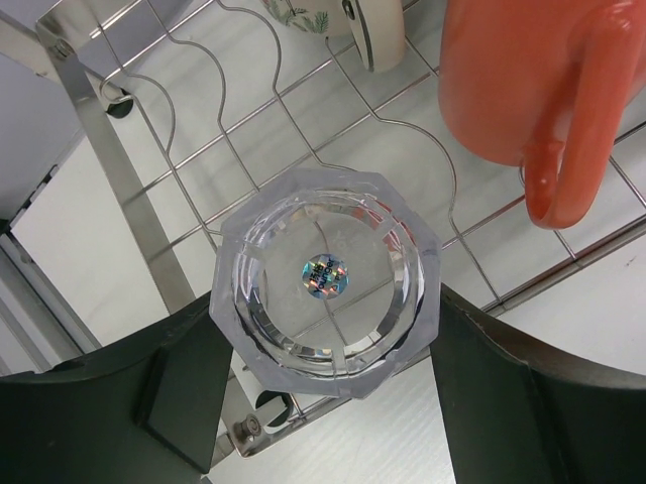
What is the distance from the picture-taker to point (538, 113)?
13.6 cm

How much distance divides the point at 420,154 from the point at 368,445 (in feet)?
0.598

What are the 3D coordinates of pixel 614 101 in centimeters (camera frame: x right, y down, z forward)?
(7.9, -3.9, 10.7)

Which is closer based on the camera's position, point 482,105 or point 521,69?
point 521,69

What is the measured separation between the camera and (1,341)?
31.0 centimetres

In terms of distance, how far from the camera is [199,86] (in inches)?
11.59

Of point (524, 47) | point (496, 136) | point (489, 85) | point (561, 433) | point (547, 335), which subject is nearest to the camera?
point (561, 433)

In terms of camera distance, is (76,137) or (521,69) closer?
(521,69)

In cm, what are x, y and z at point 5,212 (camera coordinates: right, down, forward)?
(-30.1, -2.8, 36.4)

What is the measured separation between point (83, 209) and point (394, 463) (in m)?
0.291

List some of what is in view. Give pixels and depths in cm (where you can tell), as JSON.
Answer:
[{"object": "orange mug", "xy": [505, 81], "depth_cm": 13.1}, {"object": "clear faceted glass cup", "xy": [303, 217]}]

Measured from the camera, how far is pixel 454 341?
111mm

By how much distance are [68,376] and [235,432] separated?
0.431 ft

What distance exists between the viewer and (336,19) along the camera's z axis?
7.96 inches

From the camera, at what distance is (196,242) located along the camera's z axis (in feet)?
0.920

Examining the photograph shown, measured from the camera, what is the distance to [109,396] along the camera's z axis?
6.4cm

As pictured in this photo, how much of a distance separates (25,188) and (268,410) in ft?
1.013

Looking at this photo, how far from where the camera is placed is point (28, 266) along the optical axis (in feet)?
1.052
